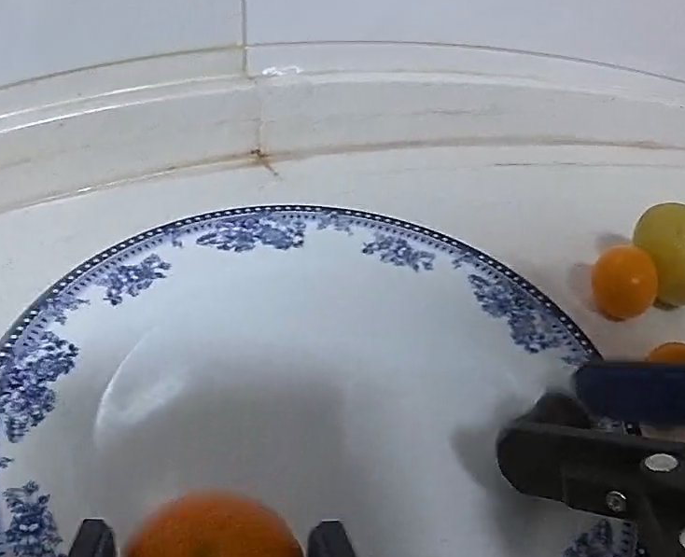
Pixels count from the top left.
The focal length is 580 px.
(1) Depth estimate for the surface at (642, 102), please. Answer in m. Number only.
Solution: 0.414
(2) Along the viewing direction, how far away is the surface at (172, 187)? Answer in m. Number only.
Solution: 0.282
(3) Which of these is closer to the viewer: the surface at (222, 302) or the surface at (73, 448)?
Solution: surface at (73, 448)
(4) please estimate depth for the surface at (357, 292)
Answer in m. Number only.
Solution: 0.221
